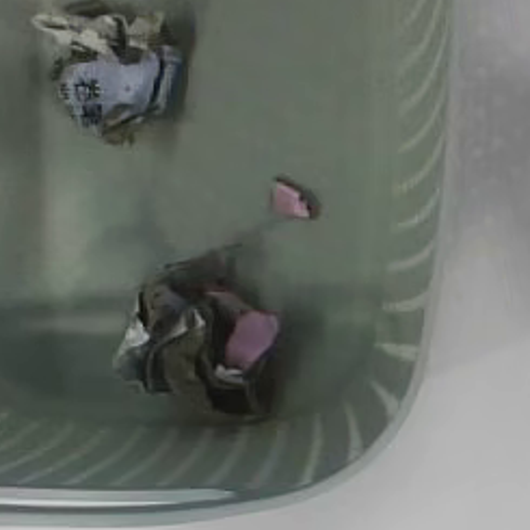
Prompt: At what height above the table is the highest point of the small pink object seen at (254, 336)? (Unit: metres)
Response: 0.024 m

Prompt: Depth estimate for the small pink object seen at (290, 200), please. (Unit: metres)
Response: 0.291 m

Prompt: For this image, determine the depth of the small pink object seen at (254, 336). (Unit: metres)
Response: 0.277 m

